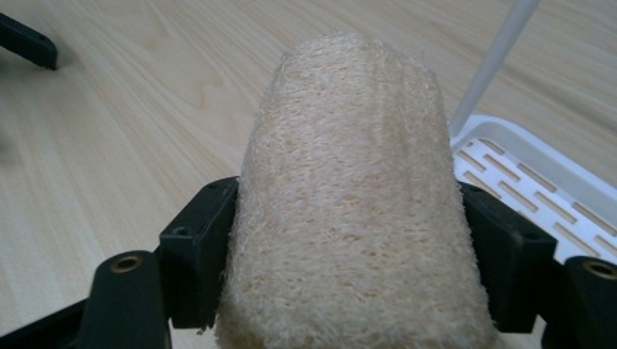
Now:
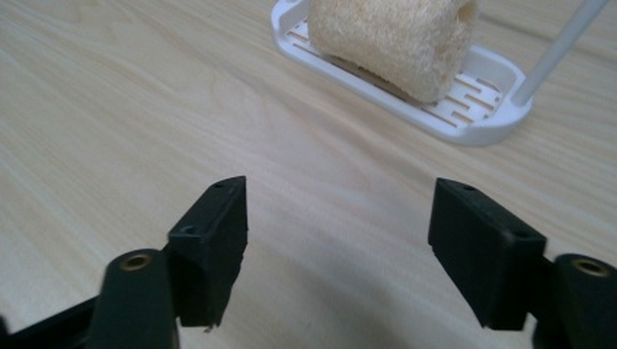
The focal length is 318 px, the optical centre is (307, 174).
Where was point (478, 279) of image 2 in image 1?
on the gripper
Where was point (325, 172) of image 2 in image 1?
out of view
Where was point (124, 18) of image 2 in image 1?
[248, 107]
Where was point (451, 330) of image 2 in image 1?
out of view
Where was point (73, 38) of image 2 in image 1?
[193, 128]
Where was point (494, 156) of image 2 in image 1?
out of view
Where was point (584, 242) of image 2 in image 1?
out of view
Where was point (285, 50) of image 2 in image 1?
hidden
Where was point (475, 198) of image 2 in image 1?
on the gripper
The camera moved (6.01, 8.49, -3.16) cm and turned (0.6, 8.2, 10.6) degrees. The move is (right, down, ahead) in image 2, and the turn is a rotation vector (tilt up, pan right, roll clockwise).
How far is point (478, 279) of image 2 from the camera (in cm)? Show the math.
In image 1: it moves with the camera, so can't triangulate
Depth by eye ≈ 7.6 cm
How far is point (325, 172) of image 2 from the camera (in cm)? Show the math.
In image 1: out of view, so can't triangulate
Depth by eye ≈ 16.2 cm
